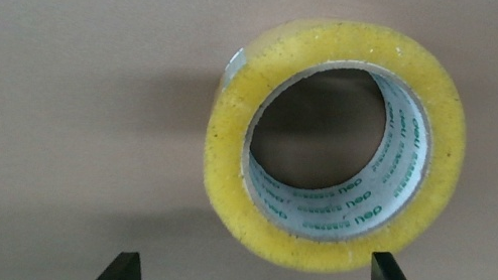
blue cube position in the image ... Not in view.
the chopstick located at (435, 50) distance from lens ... Not in the image.
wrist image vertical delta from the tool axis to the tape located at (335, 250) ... Up: 7 mm.
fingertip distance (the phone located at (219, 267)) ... Not visible.
